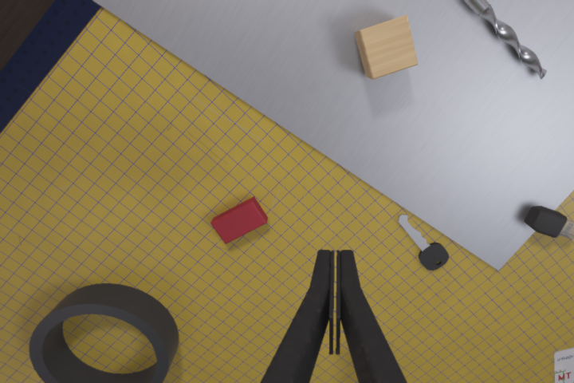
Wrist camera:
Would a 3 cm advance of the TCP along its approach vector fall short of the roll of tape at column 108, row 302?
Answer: yes
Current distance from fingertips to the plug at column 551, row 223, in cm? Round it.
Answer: 18 cm
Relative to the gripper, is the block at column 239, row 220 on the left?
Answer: yes
